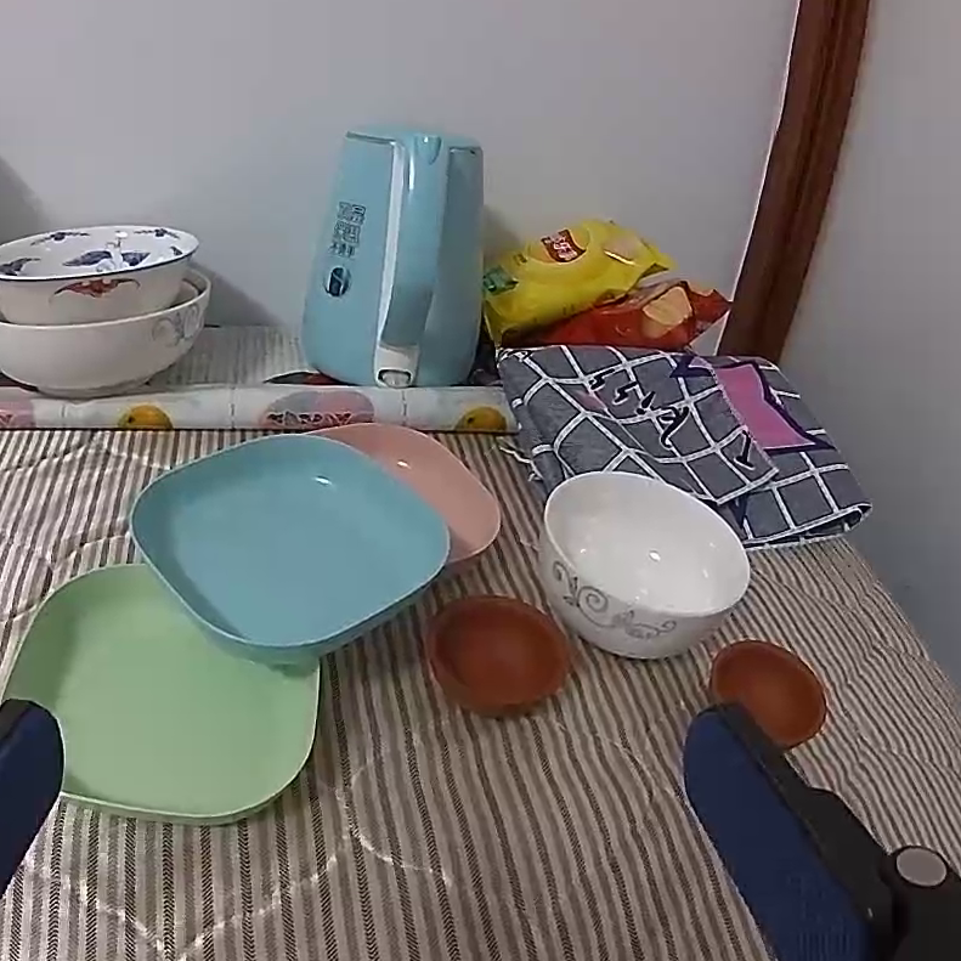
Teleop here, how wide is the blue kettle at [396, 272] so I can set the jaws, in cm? It's about 12.8 centimetres across.
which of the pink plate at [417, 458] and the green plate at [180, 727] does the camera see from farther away Looks like the pink plate.
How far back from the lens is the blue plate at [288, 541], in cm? 39.5 centimetres, roughly.
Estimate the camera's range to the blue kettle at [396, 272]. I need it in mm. Close to 484 millimetres.
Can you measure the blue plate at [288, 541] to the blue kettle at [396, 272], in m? ~0.203 metres
